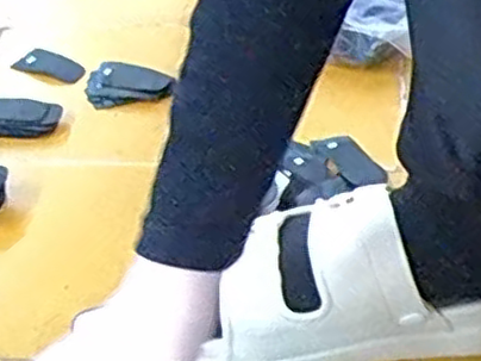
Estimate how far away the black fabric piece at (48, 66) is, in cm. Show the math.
Edge pixels: (21, 57), (84, 74)
True span ≈ 6.5 cm
Apparent span = √((84 − 21)² + (74 − 57)²) = 65 px
Focal length ≈ 790 px
Depth = focal length × true span / apparent span = 790 × 6.5 / 65 = 79.0 cm
